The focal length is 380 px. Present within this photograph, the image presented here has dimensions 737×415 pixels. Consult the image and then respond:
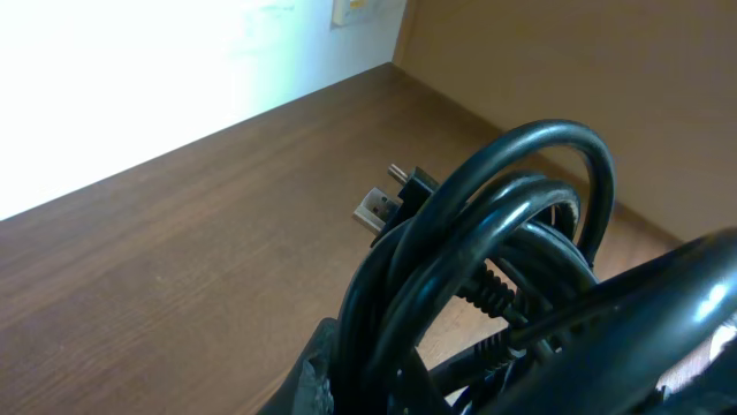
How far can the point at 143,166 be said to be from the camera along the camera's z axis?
1.857 ft

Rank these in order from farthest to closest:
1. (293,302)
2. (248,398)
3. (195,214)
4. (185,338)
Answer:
(195,214) → (293,302) → (185,338) → (248,398)

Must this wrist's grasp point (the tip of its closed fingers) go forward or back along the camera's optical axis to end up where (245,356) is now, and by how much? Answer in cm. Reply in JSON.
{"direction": "forward", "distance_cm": 32.3}

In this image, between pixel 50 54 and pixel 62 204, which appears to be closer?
pixel 50 54

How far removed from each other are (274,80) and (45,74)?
33.7cm

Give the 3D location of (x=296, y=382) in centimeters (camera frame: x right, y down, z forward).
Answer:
(-1.3, 3.0, 6.5)

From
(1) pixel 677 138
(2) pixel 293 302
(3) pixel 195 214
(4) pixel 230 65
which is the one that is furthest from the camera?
(1) pixel 677 138

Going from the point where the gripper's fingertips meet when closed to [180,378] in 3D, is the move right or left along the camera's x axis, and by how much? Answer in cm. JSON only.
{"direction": "left", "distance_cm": 19.9}

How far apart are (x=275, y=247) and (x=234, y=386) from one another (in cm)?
18.4

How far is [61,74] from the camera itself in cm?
42.2

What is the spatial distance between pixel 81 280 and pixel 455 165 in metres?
0.60

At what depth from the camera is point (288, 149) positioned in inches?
25.78

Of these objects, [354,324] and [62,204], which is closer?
[354,324]

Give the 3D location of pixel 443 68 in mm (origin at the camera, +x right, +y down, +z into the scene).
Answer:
(173, -323, 866)

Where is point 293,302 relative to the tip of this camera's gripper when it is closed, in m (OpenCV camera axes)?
(-0.095, 0.085, 0.376)

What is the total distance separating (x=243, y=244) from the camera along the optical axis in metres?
0.51

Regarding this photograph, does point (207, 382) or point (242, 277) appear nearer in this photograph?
point (207, 382)

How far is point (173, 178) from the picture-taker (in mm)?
563

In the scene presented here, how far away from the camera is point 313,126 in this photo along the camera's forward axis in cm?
71.3

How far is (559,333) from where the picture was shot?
10.0 centimetres

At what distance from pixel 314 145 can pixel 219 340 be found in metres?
0.37

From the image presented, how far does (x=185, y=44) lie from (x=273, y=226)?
0.28 m

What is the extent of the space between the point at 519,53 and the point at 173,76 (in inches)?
24.93

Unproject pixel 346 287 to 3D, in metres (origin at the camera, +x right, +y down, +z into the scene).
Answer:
(-0.031, 0.106, 0.500)

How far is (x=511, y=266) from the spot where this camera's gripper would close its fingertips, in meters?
0.04

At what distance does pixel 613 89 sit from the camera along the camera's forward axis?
67.2 centimetres

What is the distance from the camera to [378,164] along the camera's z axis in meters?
0.68
